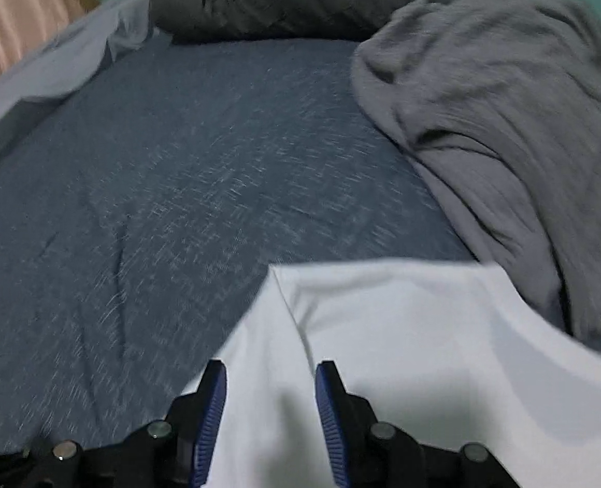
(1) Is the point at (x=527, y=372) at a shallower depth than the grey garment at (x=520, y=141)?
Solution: Yes
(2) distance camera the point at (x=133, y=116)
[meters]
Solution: 0.440 m
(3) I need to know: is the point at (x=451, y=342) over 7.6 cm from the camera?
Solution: Yes
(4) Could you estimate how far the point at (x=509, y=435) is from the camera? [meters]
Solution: 0.139 m
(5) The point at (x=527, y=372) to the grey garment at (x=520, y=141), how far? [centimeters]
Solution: 17.3 cm
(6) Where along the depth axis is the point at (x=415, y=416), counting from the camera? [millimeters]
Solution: 157 mm
